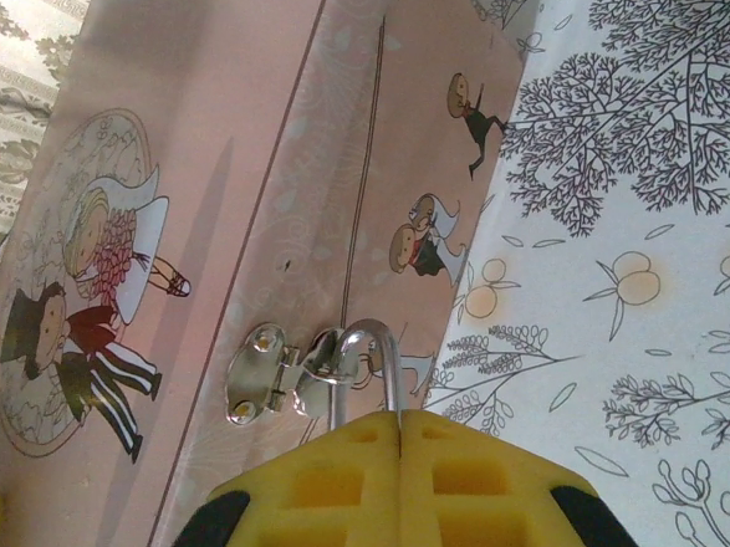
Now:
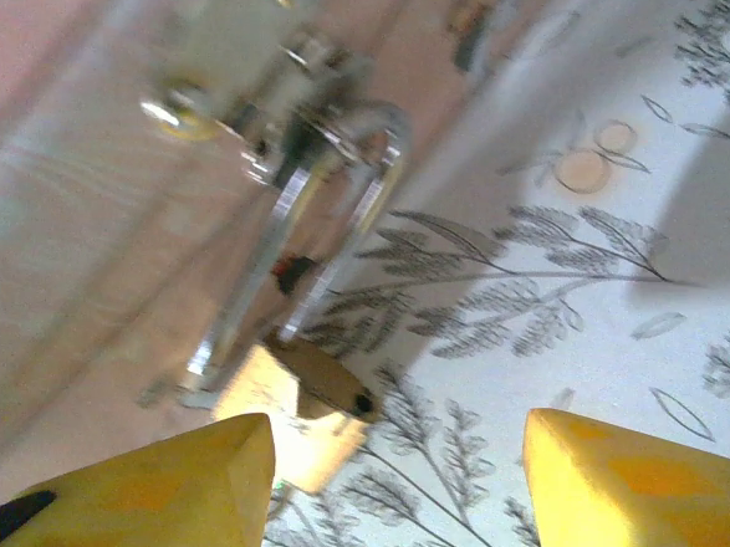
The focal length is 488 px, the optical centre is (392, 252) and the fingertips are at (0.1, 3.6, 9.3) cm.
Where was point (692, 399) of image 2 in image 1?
[603, 447]
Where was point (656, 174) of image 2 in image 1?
[525, 286]
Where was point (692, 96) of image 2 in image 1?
[531, 222]
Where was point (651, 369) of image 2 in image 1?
[568, 431]
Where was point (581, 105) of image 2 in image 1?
[468, 257]
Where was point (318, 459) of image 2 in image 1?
out of view
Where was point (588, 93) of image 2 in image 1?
[470, 247]
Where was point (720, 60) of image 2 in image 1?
[538, 190]
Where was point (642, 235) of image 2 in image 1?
[530, 333]
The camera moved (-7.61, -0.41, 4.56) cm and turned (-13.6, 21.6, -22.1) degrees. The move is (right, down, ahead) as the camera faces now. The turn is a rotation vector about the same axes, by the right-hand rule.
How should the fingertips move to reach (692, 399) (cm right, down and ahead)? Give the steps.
In image 1: (603, 447)
Lens distortion: small
Without the rotation = (603, 447) rotated by (13.6, -21.6, 22.1) degrees = (348, 339)
Parallax in x = 348 - 692 = -344 px
Pixels from centre = 348 - 392 = -44 px
Depth = (focal length * move right - pixels from centre * move ahead) / parallax = (488 * (-7.61) - (-44) * 4.56) / (-344) = (-3713.68 - (-200.64)) / (-344) = -3513.04 / (-344) = 10.2 cm
Right of the camera = (x - centre x) * depth / focal length = (692 - 392) * 10.2 / 488 = 6.3 cm
Down from the camera = (y - centre y) * depth / focal length = (399 - 252) * 10.2 / 488 = 3.1 cm
Offset = (right, down, depth) - fingertips = (6.3, 3.1, 10.2) - (0.1, 3.6, 9.3) = (6.2, -0.5, 0.9) cm
Between the fingers? no
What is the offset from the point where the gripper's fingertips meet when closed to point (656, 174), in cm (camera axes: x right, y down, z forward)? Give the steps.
In image 1: (525, 286)
Lens distortion: small
Without the rotation = (525, 286) rotated by (13.6, -21.6, 22.1) degrees = (342, 183)
Parallax in x = 342 - 656 = -314 px
Pixels from centre = 342 - 392 = -50 px
Depth = (focal length * move right - pixels from centre * move ahead) / parallax = (488 * (-7.61) - (-50) * 4.56) / (-314) = (-3713.68 - (-228)) / (-314) = -3485.68 / (-314) = 11.1 cm
Right of the camera = (x - centre x) * depth / focal length = (656 - 392) * 11.1 / 488 = 6.0 cm
Down from the camera = (y - centre y) * depth / focal length = (174 - 252) * 11.1 / 488 = -1.8 cm
Offset = (right, down, depth) - fingertips = (6.0, -1.8, 11.1) - (0.1, 3.6, 9.3) = (5.9, -5.4, 1.8) cm
Between the fingers? no
